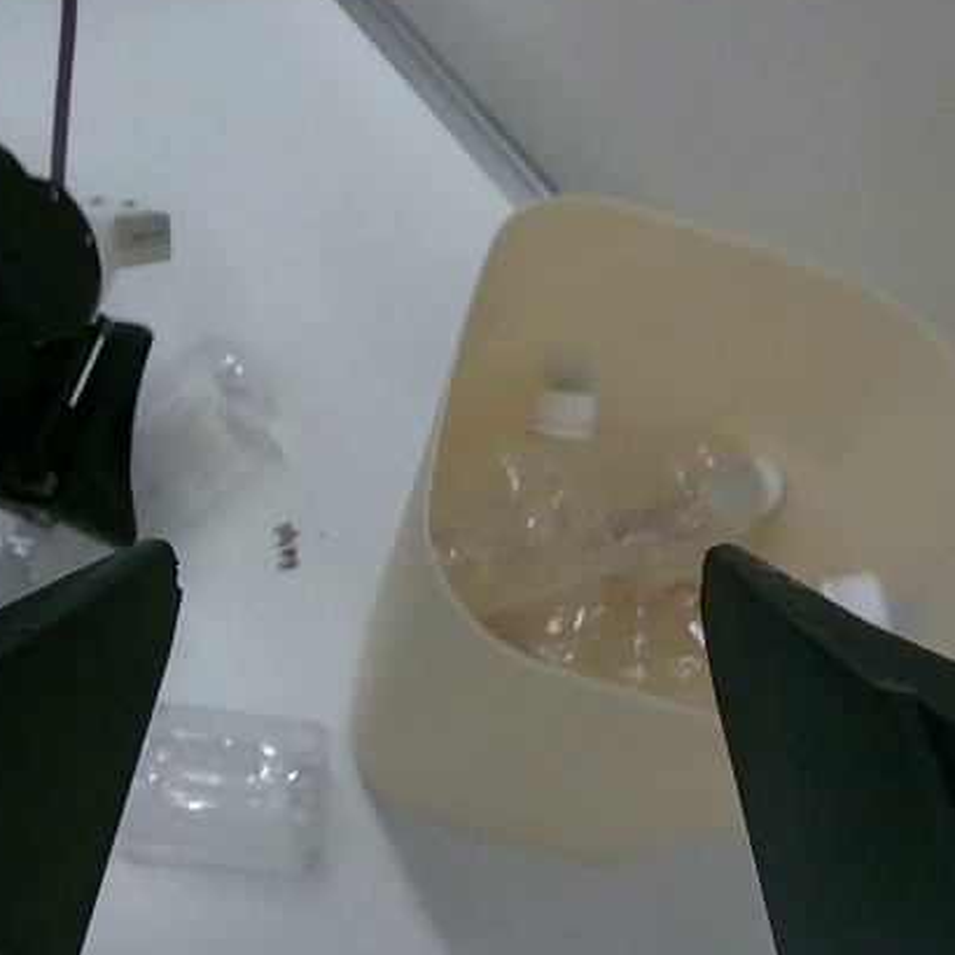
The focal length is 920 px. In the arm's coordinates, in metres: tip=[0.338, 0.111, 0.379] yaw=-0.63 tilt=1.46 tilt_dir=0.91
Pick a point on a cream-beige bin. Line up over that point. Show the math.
Cream-beige bin: at (687, 323)
Spot straight below the gripper: (262, 882)
Offset right in the picture ≈ 0.144 m
Offset up in the picture ≈ 0.204 m
Picture right, in the arm's axes = (cos(yaw), sin(yaw)) = (cos(-0.63), sin(-0.63)) = (0.808, -0.589)
Picture up, in the arm's axes = (-sin(yaw), cos(yaw)) = (0.589, 0.808)
Move = offset right * picture right + offset up * picture up = 0.144 * (0.808, -0.589) + 0.204 * (0.589, 0.808) = (0.237, 0.080) m
Target = tip + move = (0.338, 0.111) + (0.237, 0.080) = (0.575, 0.191) m
Distance to move = sqrt(0.237^2 + 0.080^2) = 0.250 m
Lined up before moving (within 0.02 m)? 0.250 >= 0.02, so no
